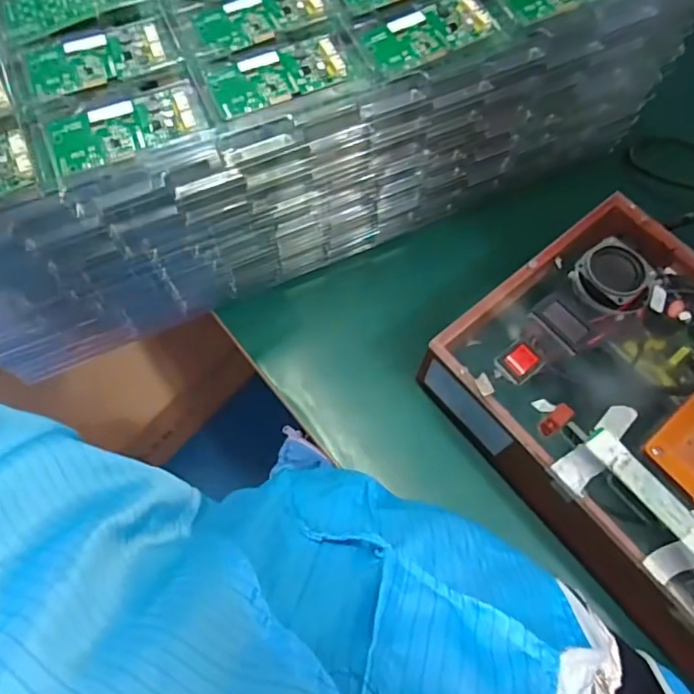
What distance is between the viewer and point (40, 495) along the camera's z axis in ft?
0.684

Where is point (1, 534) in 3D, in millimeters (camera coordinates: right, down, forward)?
(-120, 65, 187)

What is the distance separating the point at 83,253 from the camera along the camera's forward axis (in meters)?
0.377

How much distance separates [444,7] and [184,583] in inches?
16.72

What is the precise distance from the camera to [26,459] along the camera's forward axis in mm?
214

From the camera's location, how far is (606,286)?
436mm

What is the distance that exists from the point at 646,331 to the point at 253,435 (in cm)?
87.9

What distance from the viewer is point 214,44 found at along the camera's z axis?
0.385 metres

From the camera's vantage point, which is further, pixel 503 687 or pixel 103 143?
pixel 103 143

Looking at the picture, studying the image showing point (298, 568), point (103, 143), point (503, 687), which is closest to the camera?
point (503, 687)

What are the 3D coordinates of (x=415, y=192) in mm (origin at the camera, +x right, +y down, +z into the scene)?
(64, -146, 494)

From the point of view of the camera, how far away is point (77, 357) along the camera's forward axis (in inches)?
19.25

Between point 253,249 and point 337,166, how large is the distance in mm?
109

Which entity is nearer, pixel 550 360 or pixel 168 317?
pixel 550 360

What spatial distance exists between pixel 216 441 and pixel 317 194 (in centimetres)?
86.2

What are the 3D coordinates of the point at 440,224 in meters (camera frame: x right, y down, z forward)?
(0.102, -0.135, 0.577)

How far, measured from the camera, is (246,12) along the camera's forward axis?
1.305ft

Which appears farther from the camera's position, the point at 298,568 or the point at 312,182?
the point at 312,182

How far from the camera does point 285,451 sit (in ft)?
2.175

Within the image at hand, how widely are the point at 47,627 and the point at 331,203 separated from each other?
1.207 feet

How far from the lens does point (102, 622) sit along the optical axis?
167mm

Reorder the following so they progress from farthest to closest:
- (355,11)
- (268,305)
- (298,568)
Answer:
(268,305) > (355,11) > (298,568)

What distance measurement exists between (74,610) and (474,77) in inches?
15.78
